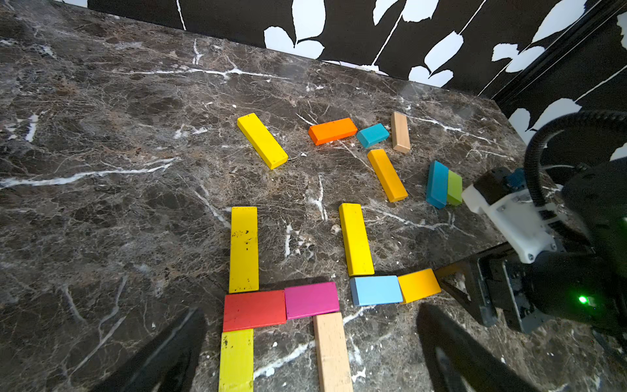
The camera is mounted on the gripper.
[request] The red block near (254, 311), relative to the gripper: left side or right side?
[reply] left
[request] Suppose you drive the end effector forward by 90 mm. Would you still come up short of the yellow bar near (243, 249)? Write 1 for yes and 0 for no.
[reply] 1
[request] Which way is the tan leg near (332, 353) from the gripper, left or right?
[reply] right
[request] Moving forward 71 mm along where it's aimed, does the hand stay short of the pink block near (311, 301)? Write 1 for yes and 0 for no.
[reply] 1
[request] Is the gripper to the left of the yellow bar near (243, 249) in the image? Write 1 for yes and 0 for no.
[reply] 0
